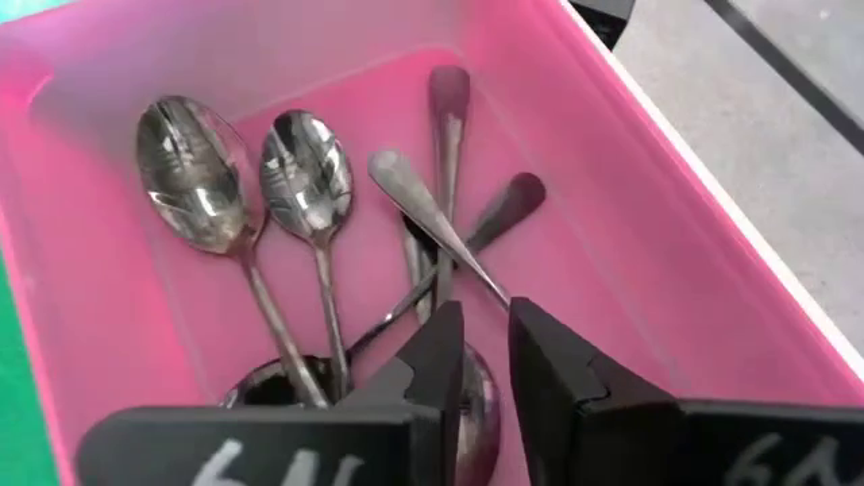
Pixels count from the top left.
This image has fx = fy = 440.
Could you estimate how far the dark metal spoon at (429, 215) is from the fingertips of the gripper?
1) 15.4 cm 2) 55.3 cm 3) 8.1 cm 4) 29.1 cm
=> 3
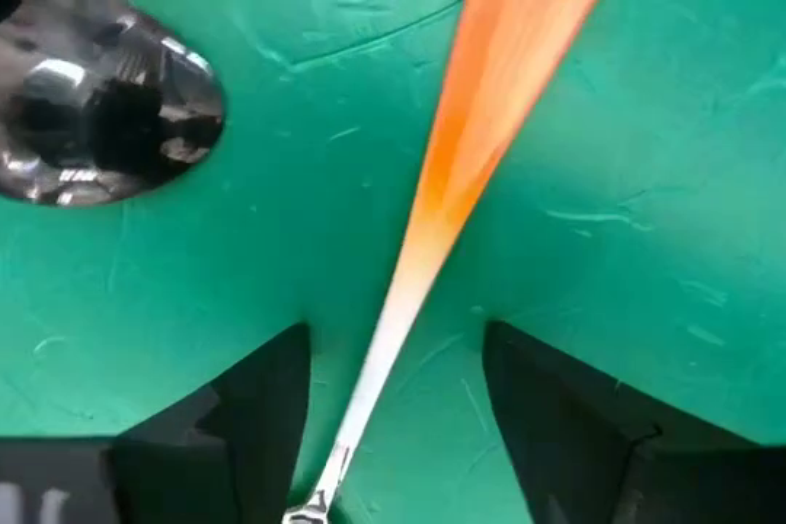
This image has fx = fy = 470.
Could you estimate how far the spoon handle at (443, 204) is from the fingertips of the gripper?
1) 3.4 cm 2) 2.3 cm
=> 1
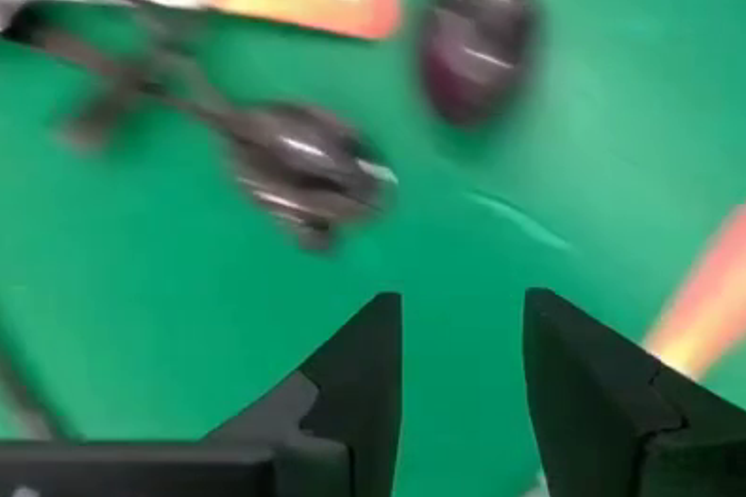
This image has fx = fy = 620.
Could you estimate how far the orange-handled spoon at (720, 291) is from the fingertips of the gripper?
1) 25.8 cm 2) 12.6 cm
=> 2
